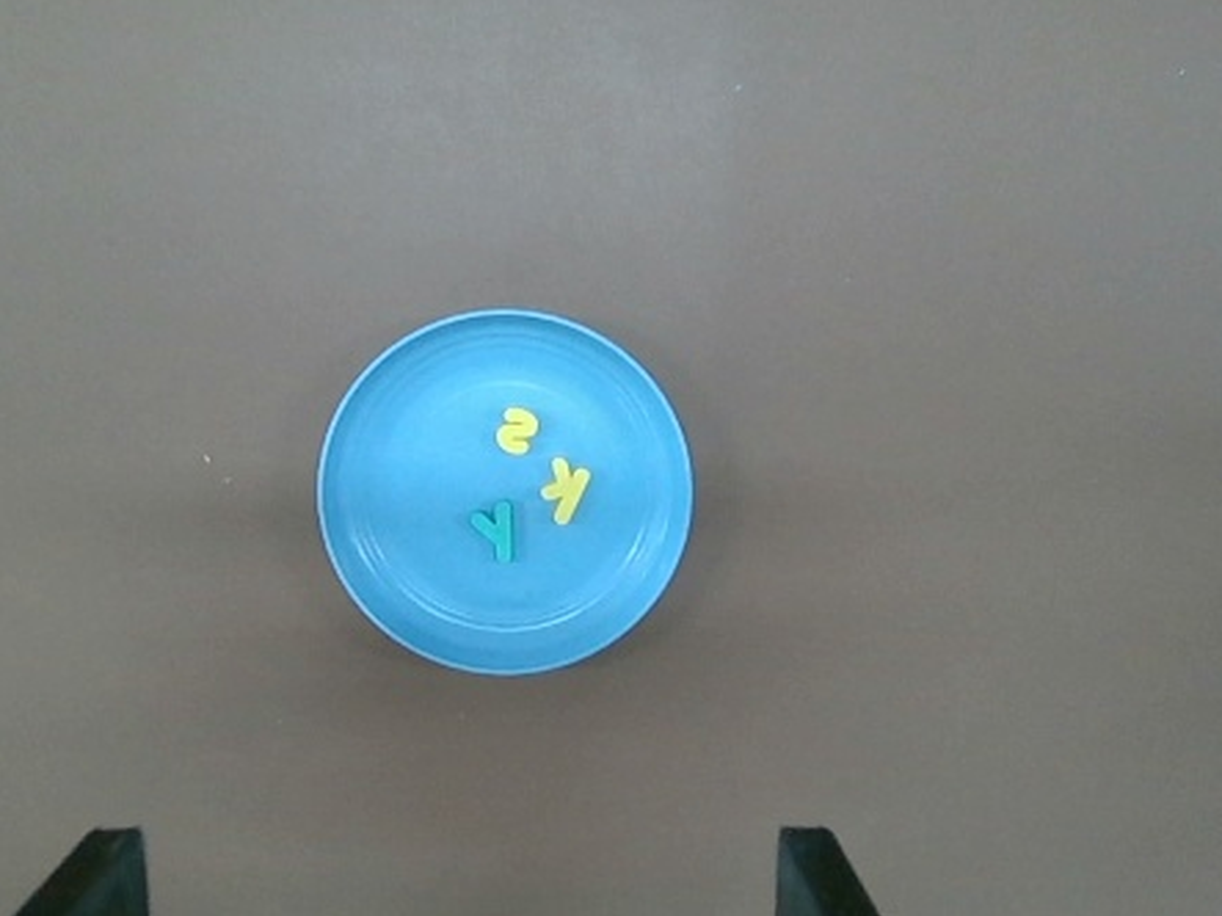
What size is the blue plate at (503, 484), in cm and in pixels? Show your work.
Real size ≈ 19.6 cm
Edges: (375, 621), (635, 361)
Size in pixels = √((635 - 375)² + (621 - 361)²) = 368 px
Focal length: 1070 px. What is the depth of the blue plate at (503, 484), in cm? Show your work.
Depth = focal length × real size / size in pixels = 1070 × 19.6 / 368 = 57.0 cm
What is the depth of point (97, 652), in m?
0.603
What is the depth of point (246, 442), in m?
0.585
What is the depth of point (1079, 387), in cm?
58.5
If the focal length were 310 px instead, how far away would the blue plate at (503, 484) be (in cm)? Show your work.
Depth = focal length × real size / size in pixels = 310 × 19.6 / 368 = 16.5 cm
